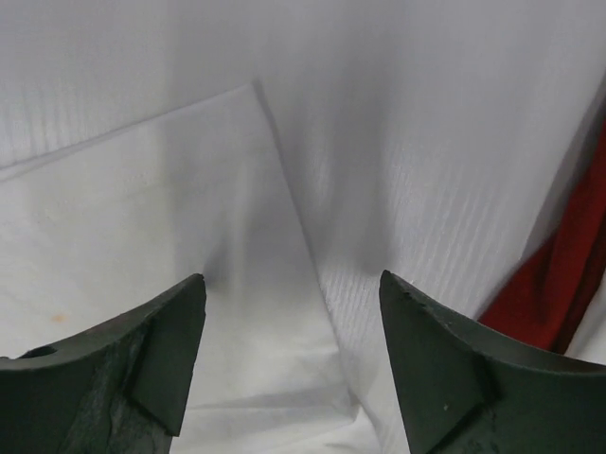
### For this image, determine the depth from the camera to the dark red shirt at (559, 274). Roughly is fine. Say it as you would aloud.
Fifteen centimetres

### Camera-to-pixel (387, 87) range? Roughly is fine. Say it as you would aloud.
Thirteen centimetres

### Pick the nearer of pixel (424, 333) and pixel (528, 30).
Pixel (424, 333)

